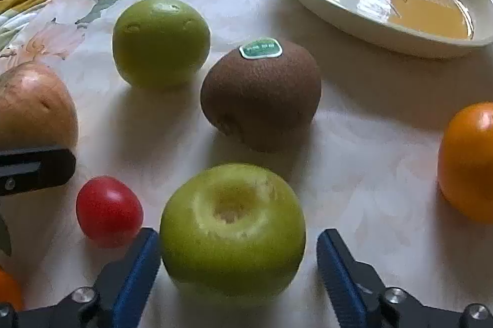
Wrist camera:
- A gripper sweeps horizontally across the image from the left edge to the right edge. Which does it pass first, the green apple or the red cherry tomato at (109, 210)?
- the red cherry tomato
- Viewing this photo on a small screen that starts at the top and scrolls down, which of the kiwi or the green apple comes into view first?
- the kiwi
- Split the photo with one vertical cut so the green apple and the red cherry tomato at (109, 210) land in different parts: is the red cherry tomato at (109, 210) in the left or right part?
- left
